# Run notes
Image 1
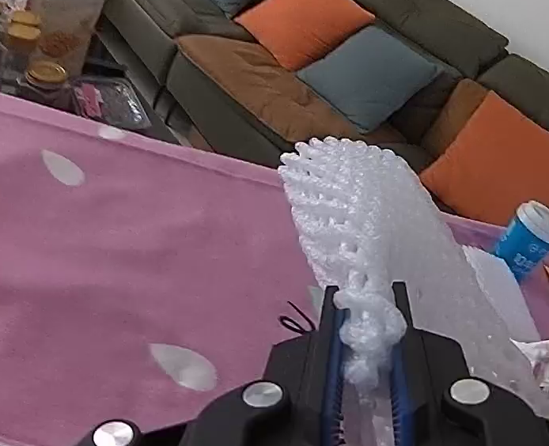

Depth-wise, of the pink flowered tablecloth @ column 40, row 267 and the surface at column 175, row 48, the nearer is the pink flowered tablecloth @ column 40, row 267.
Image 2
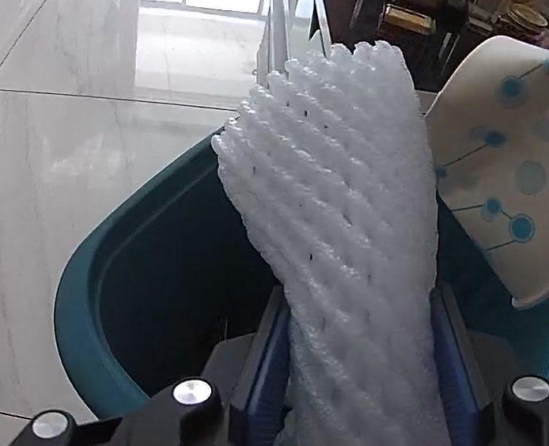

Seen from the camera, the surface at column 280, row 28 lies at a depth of 61.7 inches.
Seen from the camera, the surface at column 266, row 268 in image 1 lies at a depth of 12.4 inches.
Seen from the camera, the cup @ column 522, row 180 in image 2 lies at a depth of 5.5 inches.
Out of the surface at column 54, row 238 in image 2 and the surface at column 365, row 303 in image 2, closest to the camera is the surface at column 365, row 303 in image 2.
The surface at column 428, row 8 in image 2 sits 36.2 inches from the camera.
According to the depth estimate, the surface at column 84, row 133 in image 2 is 44.5 inches from the camera.
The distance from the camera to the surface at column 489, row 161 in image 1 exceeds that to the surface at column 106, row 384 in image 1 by 45.2 inches.
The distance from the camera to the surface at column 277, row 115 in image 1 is 53.8 inches.
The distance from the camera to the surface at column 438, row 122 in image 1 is 62.8 inches.
